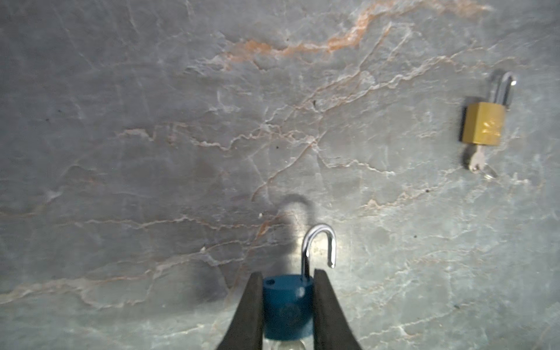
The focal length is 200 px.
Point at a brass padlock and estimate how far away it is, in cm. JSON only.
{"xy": [485, 118], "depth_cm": 12.4}
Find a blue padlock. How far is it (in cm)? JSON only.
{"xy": [286, 289], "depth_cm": 7.9}
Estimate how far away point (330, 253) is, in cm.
11.8
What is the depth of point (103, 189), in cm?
9.1
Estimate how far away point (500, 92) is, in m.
0.14
